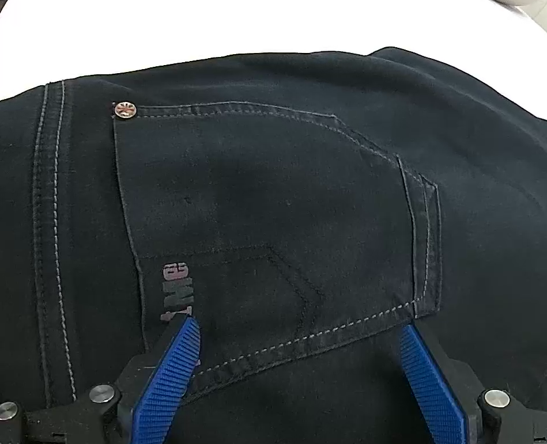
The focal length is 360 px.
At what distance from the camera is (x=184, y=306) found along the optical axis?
0.13m

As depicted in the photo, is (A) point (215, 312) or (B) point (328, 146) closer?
(A) point (215, 312)

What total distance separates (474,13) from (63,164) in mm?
795

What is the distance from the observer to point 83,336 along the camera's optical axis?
0.12m

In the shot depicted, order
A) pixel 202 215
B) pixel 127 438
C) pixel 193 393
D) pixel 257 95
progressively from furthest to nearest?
1. pixel 257 95
2. pixel 202 215
3. pixel 193 393
4. pixel 127 438

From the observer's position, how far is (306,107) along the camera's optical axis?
19.5cm

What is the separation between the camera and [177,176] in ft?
0.50

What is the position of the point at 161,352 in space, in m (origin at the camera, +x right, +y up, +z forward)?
(-0.033, -0.038, 0.097)

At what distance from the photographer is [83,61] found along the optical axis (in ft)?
0.66

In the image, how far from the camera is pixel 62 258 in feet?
0.43

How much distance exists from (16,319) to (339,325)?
0.434 ft

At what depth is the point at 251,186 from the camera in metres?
0.16

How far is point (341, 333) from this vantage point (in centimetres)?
13.6

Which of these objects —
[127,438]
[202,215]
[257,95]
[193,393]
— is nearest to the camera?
[127,438]

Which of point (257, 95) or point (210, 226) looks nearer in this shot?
point (210, 226)

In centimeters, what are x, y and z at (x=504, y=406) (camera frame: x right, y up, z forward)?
(5.6, -4.5, 6.6)

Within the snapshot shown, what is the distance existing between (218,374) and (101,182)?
9.8 centimetres

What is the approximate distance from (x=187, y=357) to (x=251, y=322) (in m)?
0.03

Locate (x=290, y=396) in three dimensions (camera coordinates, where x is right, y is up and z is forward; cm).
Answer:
(0.5, -6.4, 12.1)

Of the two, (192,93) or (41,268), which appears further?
(192,93)

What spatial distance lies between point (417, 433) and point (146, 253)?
0.424 feet

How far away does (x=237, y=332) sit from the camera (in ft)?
0.42

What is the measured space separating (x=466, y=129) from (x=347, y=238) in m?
0.14
